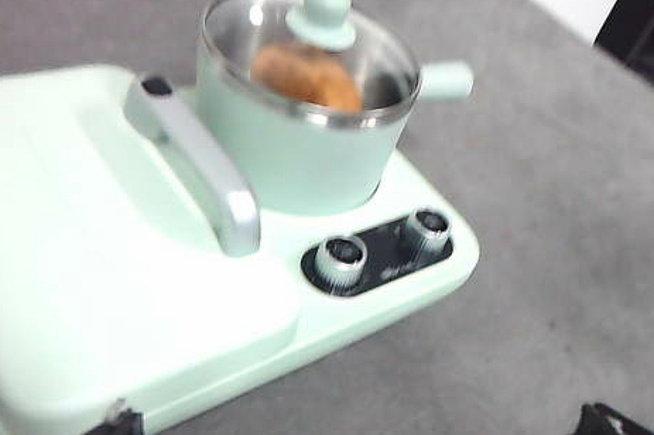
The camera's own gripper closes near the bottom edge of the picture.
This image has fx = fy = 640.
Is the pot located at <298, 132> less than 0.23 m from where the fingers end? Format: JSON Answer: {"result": false}
